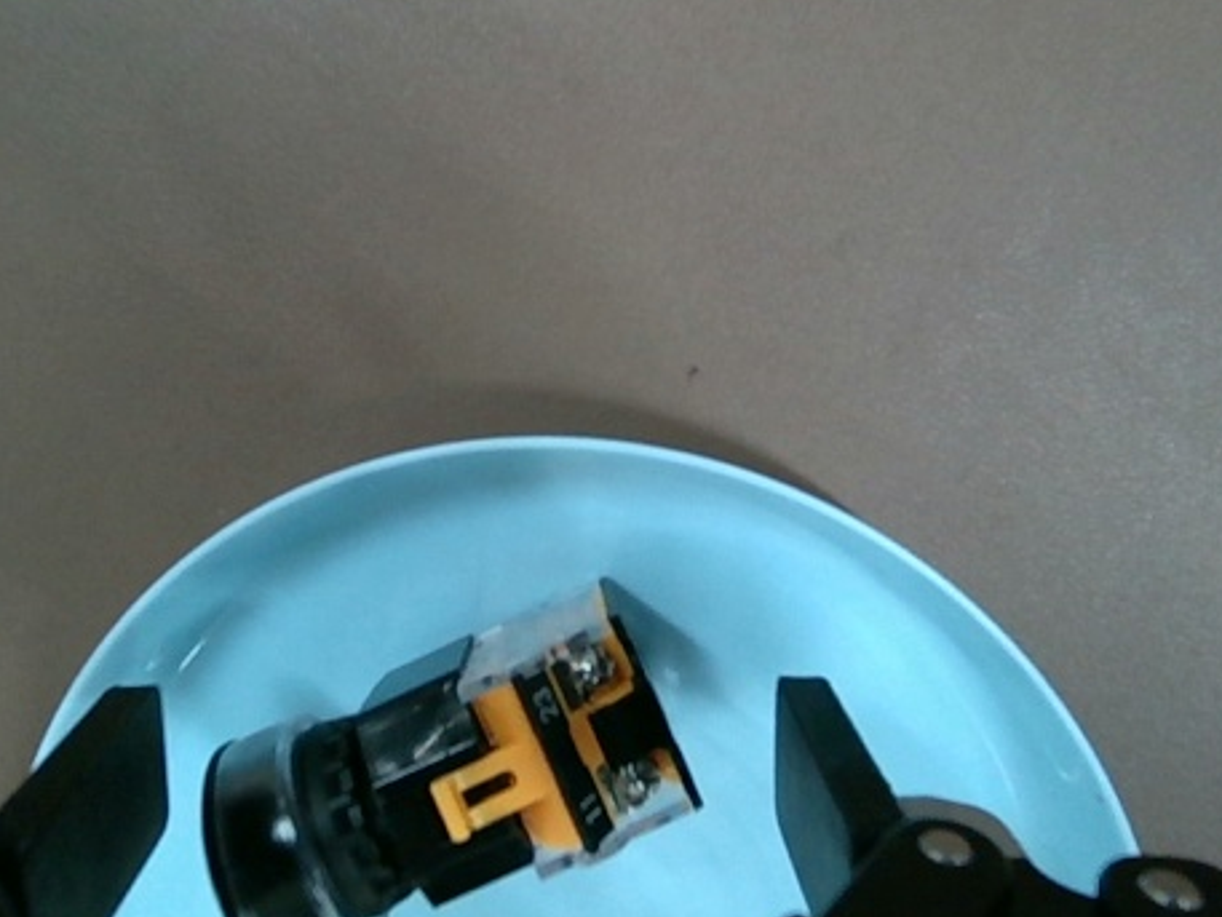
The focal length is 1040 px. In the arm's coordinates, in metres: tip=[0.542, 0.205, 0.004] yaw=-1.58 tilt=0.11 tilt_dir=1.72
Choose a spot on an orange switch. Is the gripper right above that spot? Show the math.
Orange switch: pixel (479, 781)
Where the gripper would land: (475, 705)
Gap right in the image ≈ 0.005 m
Gap up in the image ≈ -0.001 m
Image right, in the arm's axes = (cos(yaw), sin(yaw)) = (cos(-1.58), sin(-1.58)) = (-0.009, -1.000)
Image up, in the arm's axes = (-sin(yaw), cos(yaw)) = (1.000, -0.009)
Move = gap right × image right + gap up × image up = 0.005 × (-0.009, -1.000) + (-0.001) × (1.000, -0.009) = (-0.001, -0.005) m
Target = tip + move = (0.542, 0.205) + (-0.001, -0.005) = (0.541, 0.200) m
Distance to move = √((-0.001)² + (-0.005)²) = 0.005 m
Lined up (within 0.02 m)? 0.005 < 0.02, so yes
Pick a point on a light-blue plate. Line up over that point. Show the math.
Light-blue plate: pixel (937, 650)
Where the gripper would land: (475, 705)
Gap right in the image ≈ 0.074 m
Gap up in the image ≈ 0.007 m
Image right, in the arm's axes = (cos(yaw), sin(yaw)) = (cos(-1.58), sin(-1.58)) = (-0.009, -1.000)
Image up, in the arm's axes = (-sin(yaw), cos(yaw)) = (1.000, -0.009)
Move = gap right × image right + gap up × image up = 0.074 × (-0.009, -1.000) + 0.007 × (1.000, -0.009) = (0.006, -0.074) m
Target = tip + move = (0.542, 0.205) + (0.006, -0.074) = (0.548, 0.131) m
Distance to move = √(0.006² + (-0.074)²) = 0.074 m
Lined up already (within 0.02 m)? 0.074 ≥ 0.02, so no
